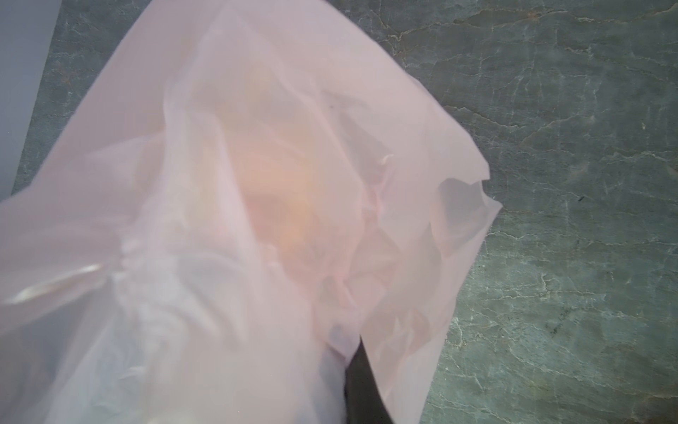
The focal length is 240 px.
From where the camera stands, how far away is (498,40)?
23.4 cm

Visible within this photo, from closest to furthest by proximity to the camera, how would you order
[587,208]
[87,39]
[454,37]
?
[587,208] → [454,37] → [87,39]

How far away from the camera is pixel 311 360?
75 millimetres

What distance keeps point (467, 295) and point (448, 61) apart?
0.725 feet

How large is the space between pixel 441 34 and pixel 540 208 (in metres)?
0.19

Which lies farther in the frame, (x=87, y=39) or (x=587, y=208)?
(x=87, y=39)

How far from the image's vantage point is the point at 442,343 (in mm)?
237

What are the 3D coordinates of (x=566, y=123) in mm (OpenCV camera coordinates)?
(207, -70, 220)

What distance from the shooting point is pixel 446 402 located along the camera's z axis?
236 mm

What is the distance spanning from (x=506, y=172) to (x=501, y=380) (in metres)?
0.19

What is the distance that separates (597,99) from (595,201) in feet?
0.28

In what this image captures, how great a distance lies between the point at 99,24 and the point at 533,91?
22.64 inches

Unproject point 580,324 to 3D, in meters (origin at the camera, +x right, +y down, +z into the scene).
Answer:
(0.214, 0.102, 0.214)

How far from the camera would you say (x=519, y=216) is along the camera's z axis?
0.23 metres

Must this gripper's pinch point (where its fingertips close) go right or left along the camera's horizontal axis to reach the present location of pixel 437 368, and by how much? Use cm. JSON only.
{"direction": "right", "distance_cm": 9.6}

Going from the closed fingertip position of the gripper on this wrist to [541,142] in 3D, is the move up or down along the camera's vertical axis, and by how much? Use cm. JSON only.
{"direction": "up", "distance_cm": 10.4}

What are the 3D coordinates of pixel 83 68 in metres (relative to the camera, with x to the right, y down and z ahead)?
(-0.388, -0.190, 0.355)

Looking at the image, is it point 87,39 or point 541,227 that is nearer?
point 541,227

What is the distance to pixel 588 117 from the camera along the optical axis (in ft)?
0.71

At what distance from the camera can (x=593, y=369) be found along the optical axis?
0.21 metres

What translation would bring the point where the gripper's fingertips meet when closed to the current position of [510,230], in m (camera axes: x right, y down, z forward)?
(0.161, -0.027, 0.133)

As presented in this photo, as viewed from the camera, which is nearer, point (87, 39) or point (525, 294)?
point (525, 294)

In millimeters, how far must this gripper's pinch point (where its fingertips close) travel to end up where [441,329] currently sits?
185

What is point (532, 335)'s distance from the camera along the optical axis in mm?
222

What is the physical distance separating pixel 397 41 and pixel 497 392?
343mm

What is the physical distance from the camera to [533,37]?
0.746 ft

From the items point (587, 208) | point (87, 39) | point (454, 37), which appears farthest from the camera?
point (87, 39)
